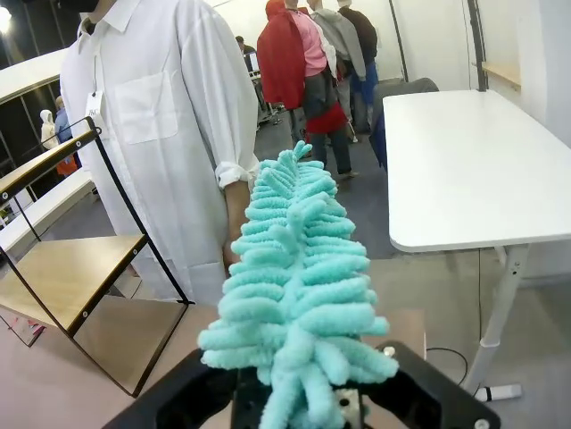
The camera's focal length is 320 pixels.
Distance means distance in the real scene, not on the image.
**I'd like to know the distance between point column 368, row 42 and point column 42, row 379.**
3360 mm

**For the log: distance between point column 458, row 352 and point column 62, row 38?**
Best guess: 6899 mm.

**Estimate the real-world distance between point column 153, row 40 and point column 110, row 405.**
I get 650 mm.

